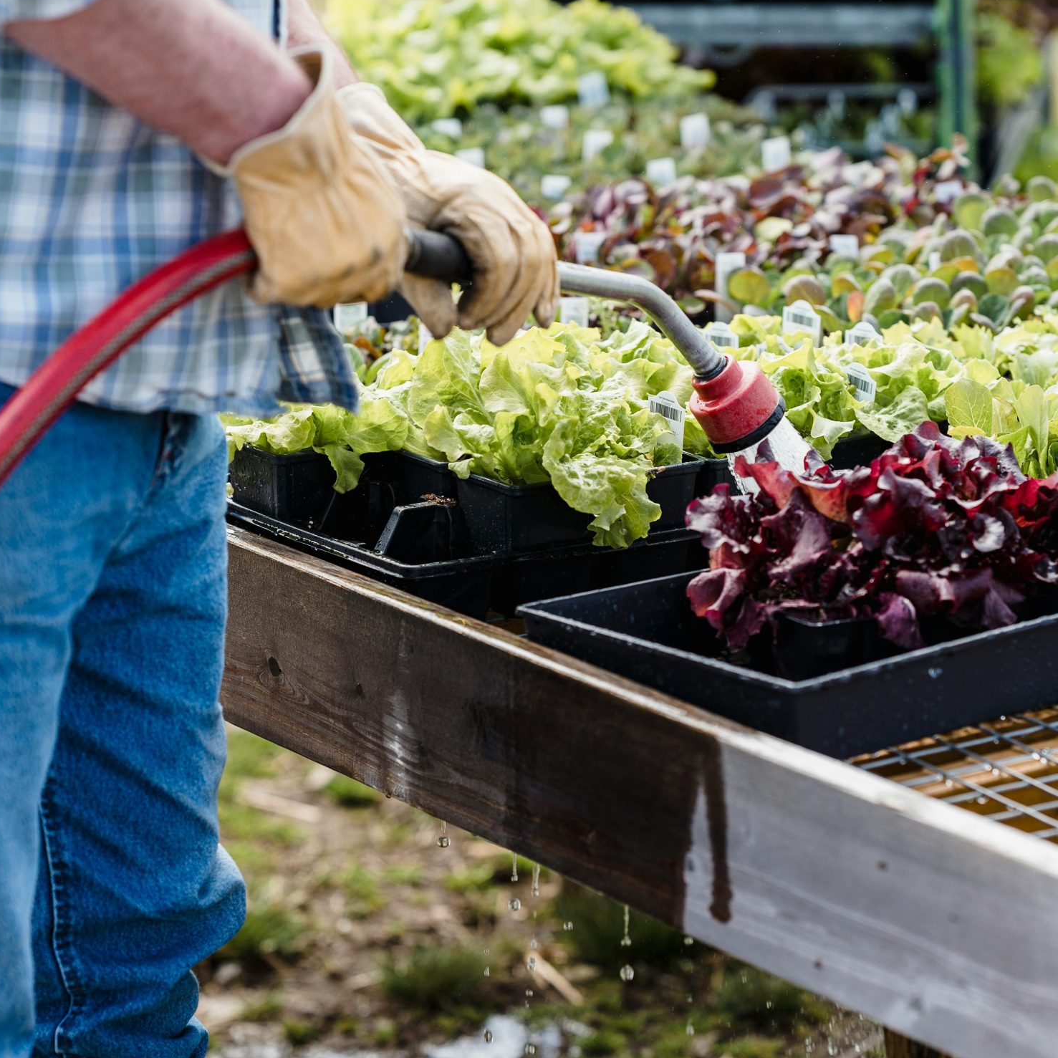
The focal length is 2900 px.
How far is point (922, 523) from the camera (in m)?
2.04
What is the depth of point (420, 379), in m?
2.40
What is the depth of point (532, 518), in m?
2.27
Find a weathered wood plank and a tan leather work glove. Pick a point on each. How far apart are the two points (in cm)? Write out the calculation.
Weathered wood plank: at (720, 830), depth ~ 187.2 cm
Tan leather work glove: at (469, 221), depth ~ 187.9 cm
Difference in the image plane ~ 42.7 cm
Depth difference = 187.9 - 187.2 = 0.7 cm
Straight-line distance = sqrt(difference in the image plane**2 + depth difference**2) = sqrt(42.7**2 + 0.7**2) = 42.7 cm
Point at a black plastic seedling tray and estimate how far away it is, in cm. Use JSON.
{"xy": [960, 662], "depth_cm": 196.5}
